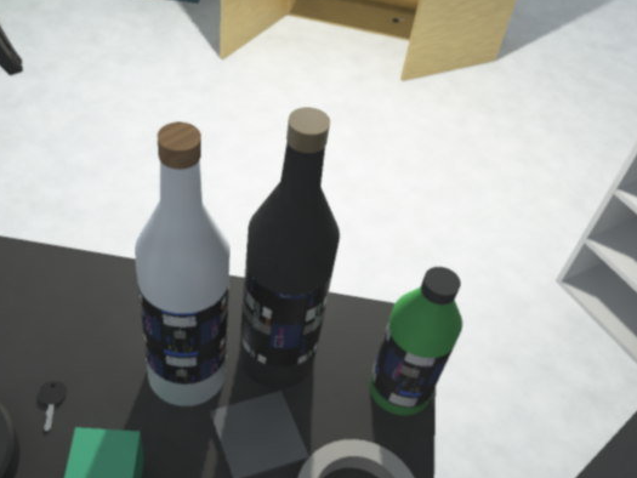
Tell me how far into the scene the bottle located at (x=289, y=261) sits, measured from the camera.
57.4 centimeters
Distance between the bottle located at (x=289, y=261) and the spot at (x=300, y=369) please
16.5 centimeters
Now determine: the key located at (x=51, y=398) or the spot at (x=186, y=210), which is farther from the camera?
the key located at (x=51, y=398)
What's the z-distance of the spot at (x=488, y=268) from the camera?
172.9 centimeters
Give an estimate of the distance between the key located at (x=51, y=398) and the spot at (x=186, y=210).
27.5 centimeters
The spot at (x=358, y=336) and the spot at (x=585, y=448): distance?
87.8 centimeters
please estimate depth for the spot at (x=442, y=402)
147.6 centimeters
